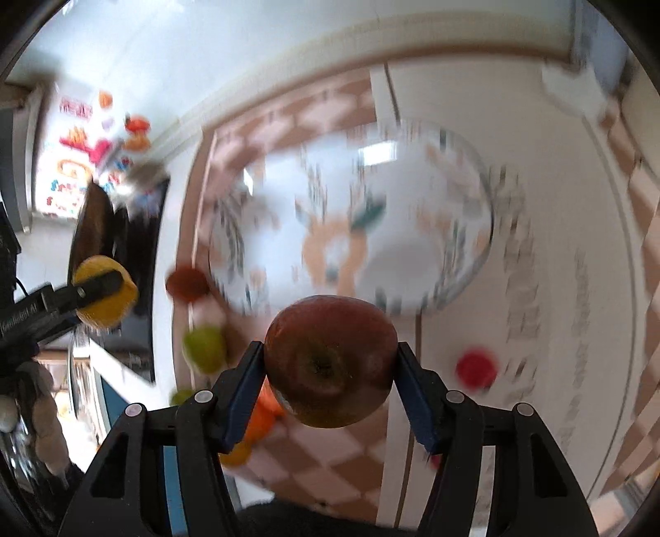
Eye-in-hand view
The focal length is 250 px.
Does the camera see the red fruit at (477, 368) from a shorter distance than the large patterned white bowl at (351, 223)? Return a boolean. True
Depth estimate for the dark red apple at (328, 359), please. Measure in inches. Approx. 3.6 in
The point at (314, 405) or the point at (171, 182), which one's closer? The point at (314, 405)
So how far away from us is the point at (367, 405) in this picture (inches)? Approx. 3.7 in
